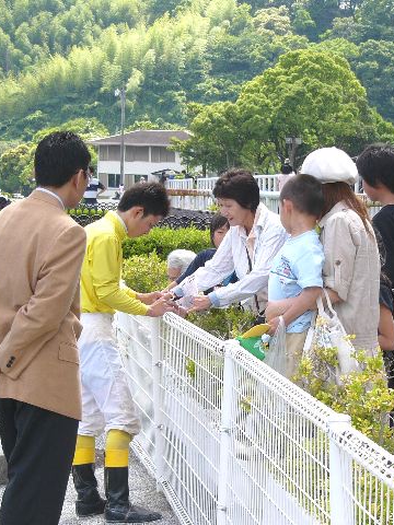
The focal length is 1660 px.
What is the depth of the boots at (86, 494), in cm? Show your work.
Opposite edges: (85, 463), (91, 516)
True size ≈ 25.3 cm
Apparent size = √((91 − 85)² + (516 − 463)²) = 53 px
Distance from the camera = focal length × true size / apparent size = 1660 × 25.3 / 53 = 792.4 cm
